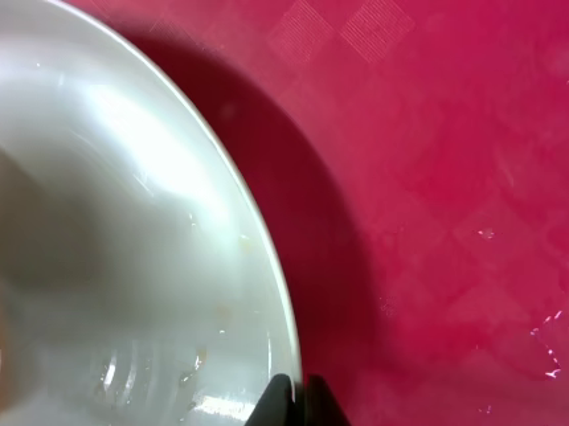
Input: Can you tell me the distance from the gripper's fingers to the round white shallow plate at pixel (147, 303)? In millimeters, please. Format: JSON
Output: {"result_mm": 49}
